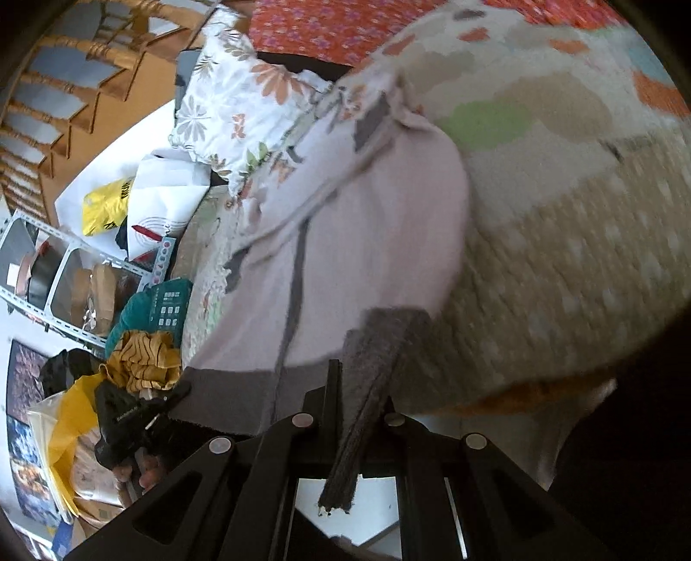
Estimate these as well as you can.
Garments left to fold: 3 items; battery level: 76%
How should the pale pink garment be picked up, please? Grip the fabric gently and lift it slowly so that it doesn't snag or stretch.
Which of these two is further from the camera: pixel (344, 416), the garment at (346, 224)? the garment at (346, 224)
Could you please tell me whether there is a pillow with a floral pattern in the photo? Yes, there is.
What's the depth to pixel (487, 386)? about 14.4 centimeters
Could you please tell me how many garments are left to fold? 3 items
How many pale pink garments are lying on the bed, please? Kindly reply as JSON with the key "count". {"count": 1}
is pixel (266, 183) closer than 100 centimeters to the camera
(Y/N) Y
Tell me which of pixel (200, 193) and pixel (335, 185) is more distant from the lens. pixel (200, 193)
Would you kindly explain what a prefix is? A prefix is a group of letters added to the start of a word to change its meaning, such as "re" in "rewrite".
